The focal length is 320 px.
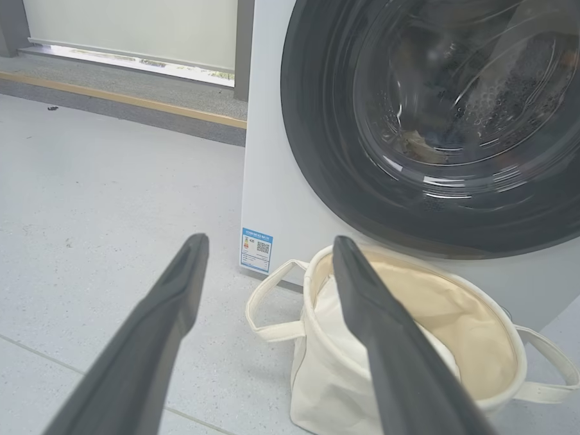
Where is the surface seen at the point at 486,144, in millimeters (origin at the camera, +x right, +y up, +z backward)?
(282, 106, -459)

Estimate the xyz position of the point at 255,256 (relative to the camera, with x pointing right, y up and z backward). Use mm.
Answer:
(-80, -88, -710)

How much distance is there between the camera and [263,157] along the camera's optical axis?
0.541 meters

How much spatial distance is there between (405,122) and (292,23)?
0.215m

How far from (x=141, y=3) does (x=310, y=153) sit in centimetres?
160.8

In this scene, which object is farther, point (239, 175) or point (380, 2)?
point (239, 175)

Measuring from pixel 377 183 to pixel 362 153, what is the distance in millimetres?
52

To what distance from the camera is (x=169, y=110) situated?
136.4cm

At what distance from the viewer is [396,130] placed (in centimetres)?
48.1

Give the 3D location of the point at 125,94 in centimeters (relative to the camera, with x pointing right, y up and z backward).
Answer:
(-76.2, 56.8, -140.9)

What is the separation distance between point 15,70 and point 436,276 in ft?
6.819

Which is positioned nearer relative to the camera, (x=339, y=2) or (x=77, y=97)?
(x=339, y=2)

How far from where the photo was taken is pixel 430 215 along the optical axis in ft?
1.576

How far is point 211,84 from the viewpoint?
1.566 m

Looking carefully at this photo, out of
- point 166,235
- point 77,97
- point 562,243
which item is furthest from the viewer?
point 77,97

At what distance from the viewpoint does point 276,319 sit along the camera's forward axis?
2.183ft

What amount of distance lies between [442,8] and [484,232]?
30.3 cm

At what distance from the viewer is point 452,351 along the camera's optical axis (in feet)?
1.789

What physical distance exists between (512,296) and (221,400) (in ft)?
1.750

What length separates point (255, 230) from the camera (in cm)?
66.1

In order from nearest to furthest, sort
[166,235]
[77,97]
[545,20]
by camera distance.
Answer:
[545,20] → [166,235] → [77,97]

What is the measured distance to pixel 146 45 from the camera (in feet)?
5.352
